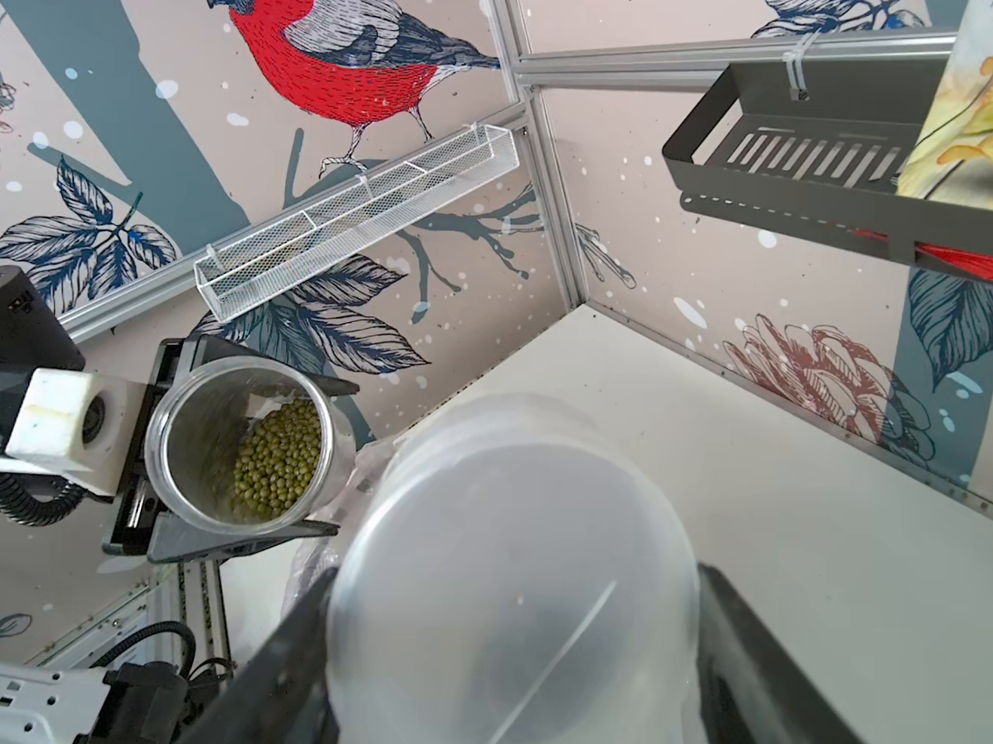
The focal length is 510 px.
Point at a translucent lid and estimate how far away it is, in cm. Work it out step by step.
Position in the image: (515, 611)
Edge pixels: (337, 578), (696, 578)
Size in the image = 696 - 337 = 359 px
Actual size ≈ 6.0 cm
Depth = focal length × actual size / size in the image = 510 × 6.0 / 359 = 8.5 cm
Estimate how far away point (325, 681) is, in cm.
8.4
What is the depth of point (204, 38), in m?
0.60
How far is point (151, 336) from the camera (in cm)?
66.5
